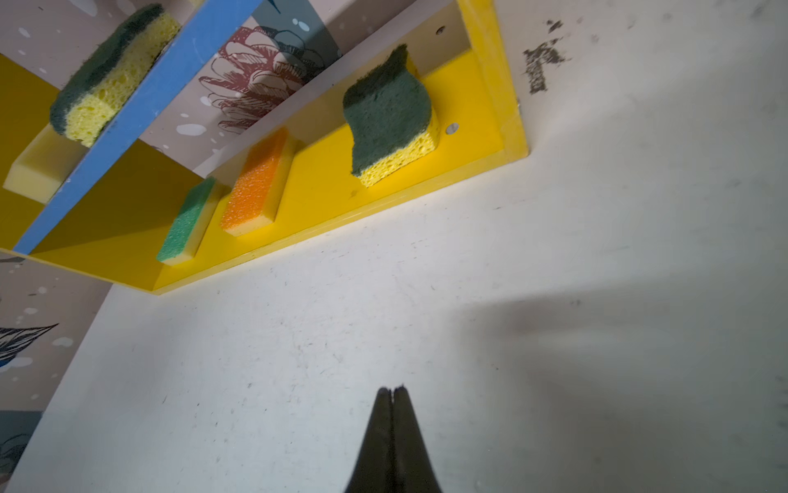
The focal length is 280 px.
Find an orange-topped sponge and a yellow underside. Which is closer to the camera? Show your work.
Orange-topped sponge: pixel (258, 189), depth ≈ 28.9 cm
Yellow underside: pixel (422, 144), depth ≈ 19.4 cm
Compare the depths: 19.4 < 28.9
Closer: yellow underside
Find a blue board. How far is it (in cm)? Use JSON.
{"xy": [203, 24], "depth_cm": 11.1}
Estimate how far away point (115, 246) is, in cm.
37.4
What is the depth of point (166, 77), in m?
0.13
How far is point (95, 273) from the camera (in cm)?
35.1
